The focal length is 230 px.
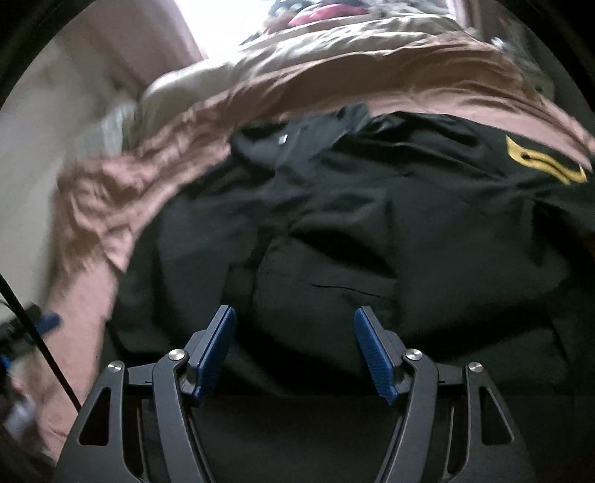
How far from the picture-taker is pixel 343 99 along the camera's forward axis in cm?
44.2

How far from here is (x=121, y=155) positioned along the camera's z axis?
65.0 centimetres

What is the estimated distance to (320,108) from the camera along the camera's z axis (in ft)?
1.518

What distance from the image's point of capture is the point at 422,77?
1.221 ft

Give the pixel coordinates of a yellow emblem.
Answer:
(542, 164)

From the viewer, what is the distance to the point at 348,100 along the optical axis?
44.0 centimetres

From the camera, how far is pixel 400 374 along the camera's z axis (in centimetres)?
6.6

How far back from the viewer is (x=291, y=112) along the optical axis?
485 mm

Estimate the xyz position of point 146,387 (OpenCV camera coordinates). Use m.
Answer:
(-0.052, 0.046, 0.060)

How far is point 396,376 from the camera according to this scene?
0.214 feet
